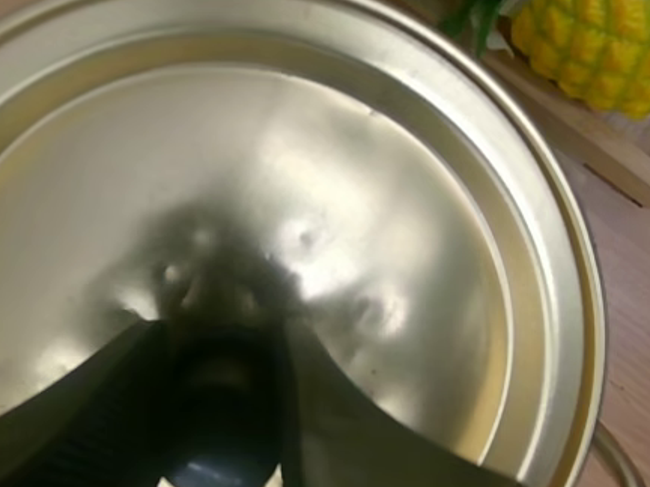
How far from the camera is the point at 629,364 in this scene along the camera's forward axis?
0.796 feet

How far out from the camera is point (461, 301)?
0.466ft

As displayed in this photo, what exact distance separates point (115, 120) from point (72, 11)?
0.024 meters

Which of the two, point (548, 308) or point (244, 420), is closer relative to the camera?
point (244, 420)

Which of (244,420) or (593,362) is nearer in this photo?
(244,420)

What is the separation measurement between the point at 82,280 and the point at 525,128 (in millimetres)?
106

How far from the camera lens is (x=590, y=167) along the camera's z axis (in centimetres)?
22.5

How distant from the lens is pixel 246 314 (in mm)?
136

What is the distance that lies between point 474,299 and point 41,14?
0.116m

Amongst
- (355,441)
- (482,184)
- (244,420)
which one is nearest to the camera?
(355,441)

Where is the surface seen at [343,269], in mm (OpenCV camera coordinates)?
(4, 6, 138)

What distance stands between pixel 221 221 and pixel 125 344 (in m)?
0.035

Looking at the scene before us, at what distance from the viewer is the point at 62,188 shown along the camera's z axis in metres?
0.128

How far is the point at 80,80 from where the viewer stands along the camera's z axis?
0.123m

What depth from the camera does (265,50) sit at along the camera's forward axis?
12.6 cm

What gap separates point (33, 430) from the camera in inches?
3.08

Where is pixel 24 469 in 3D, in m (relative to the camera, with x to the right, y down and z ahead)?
(-0.035, 0.027, 0.068)

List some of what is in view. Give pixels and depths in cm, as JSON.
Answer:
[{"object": "dark knob", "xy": [223, 439], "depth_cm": 11.3}, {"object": "gold lid", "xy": [253, 173], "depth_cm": 13.2}]
